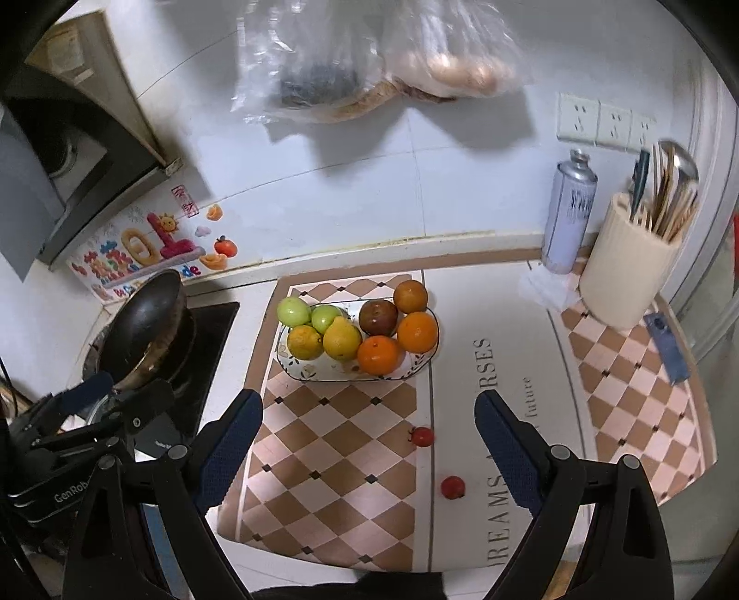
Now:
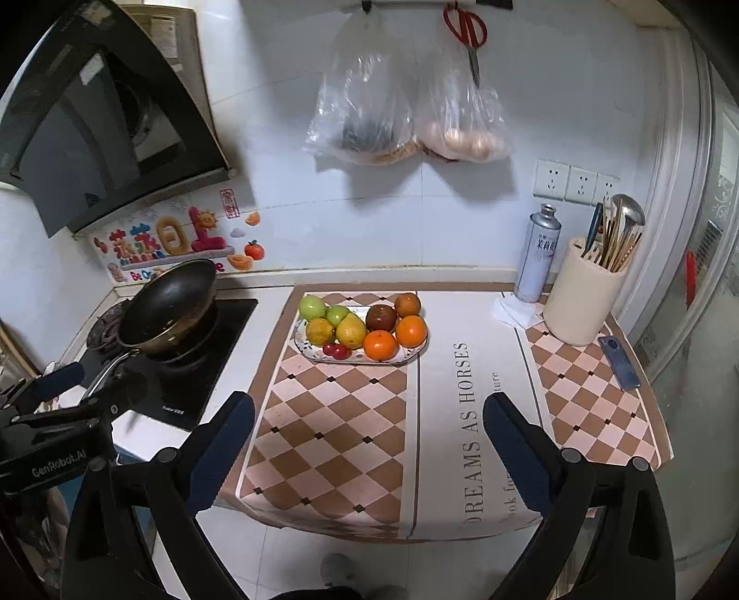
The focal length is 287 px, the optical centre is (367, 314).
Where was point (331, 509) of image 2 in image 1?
[335, 558]
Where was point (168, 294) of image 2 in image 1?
[144, 314]
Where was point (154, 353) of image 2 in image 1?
[135, 387]
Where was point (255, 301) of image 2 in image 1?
[236, 304]
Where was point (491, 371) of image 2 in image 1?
[521, 375]
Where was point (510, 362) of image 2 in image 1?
[544, 359]
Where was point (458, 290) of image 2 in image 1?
[474, 263]
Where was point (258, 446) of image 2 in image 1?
[251, 487]
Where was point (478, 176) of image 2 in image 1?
[484, 118]
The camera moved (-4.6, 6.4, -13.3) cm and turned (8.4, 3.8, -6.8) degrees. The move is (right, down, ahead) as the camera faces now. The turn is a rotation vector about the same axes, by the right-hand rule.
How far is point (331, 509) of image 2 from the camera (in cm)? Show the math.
Match in image 1: (335, 558)
Lens distortion: too large to triangulate
Depth ≈ 35.6 cm
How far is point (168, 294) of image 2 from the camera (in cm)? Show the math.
Match in image 1: (144, 314)
Lens distortion: too large to triangulate
Depth ≈ 65.9 cm
